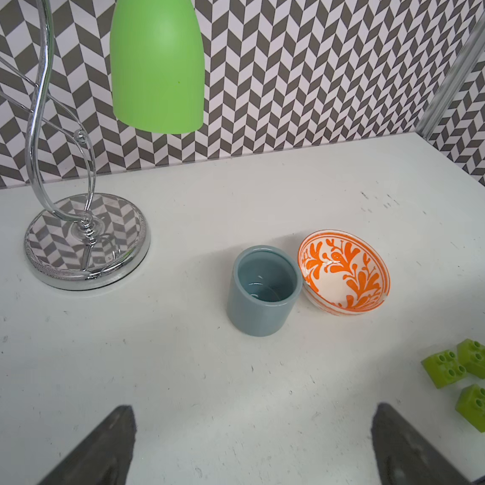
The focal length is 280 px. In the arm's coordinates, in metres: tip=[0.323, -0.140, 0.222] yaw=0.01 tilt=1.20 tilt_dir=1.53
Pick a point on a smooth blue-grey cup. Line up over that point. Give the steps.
Smooth blue-grey cup: pixel (266, 276)
Spot straight below the gripper: (207, 480)
Offset right in the picture: about 0.056 m
Offset up in the picture: about 0.184 m
Picture right, in the arm's axes = (cos(yaw), sin(yaw)) = (cos(0.01), sin(0.01)) = (1.000, 0.010)
Picture up, in the arm's axes = (-sin(yaw), cos(yaw)) = (-0.010, 1.000)
Move = offset right * picture right + offset up * picture up = 0.056 * (1.000, 0.010) + 0.184 * (-0.010, 1.000) = (0.054, 0.185) m
New position = tip + move = (0.323, -0.140) + (0.054, 0.185) = (0.377, 0.045) m
Length of the move = sqrt(0.054^2 + 0.185^2) = 0.193 m
Lined up to begin with (within 0.02 m)? 0.193 >= 0.02, so no
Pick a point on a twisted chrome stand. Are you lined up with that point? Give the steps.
Twisted chrome stand: pixel (85, 244)
Spot straight below the gripper: (207, 480)
Offset right in the picture: about -0.172 m
Offset up in the picture: about 0.217 m
Picture right, in the arm's axes = (cos(yaw), sin(yaw)) = (cos(0.01), sin(0.01)) = (1.000, 0.010)
Picture up, in the arm's axes = (-sin(yaw), cos(yaw)) = (-0.010, 1.000)
Move = offset right * picture right + offset up * picture up = -0.172 * (1.000, 0.010) + 0.217 * (-0.010, 1.000) = (-0.174, 0.215) m
New position = tip + move = (0.323, -0.140) + (-0.174, 0.215) = (0.149, 0.075) m
Length of the move = sqrt((-0.174)^2 + 0.215^2) = 0.277 m
Lined up (within 0.02 m)? 0.277 >= 0.02, so no
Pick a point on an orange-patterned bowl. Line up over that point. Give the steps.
Orange-patterned bowl: pixel (345, 270)
Spot straight below the gripper: (207, 480)
Offset right in the picture: about 0.170 m
Offset up in the picture: about 0.215 m
Picture right, in the arm's axes = (cos(yaw), sin(yaw)) = (cos(0.01), sin(0.01)) = (1.000, 0.010)
Picture up, in the arm's axes = (-sin(yaw), cos(yaw)) = (-0.010, 1.000)
Move = offset right * picture right + offset up * picture up = 0.170 * (1.000, 0.010) + 0.215 * (-0.010, 1.000) = (0.168, 0.217) m
New position = tip + move = (0.323, -0.140) + (0.168, 0.217) = (0.491, 0.077) m
Length of the move = sqrt(0.168^2 + 0.217^2) = 0.274 m
Lined up to begin with (within 0.02 m)? 0.274 >= 0.02, so no
